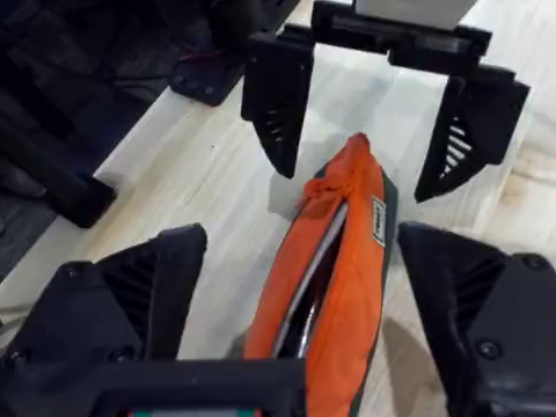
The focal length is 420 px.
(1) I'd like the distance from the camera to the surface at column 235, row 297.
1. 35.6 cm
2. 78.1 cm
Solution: 1
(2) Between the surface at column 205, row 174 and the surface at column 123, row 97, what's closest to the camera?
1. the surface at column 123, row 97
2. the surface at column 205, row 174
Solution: 2
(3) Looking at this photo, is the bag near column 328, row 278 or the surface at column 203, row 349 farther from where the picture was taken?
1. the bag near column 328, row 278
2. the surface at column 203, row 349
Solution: 2
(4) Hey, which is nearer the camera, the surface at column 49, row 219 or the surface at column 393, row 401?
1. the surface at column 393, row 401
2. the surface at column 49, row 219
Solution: 1
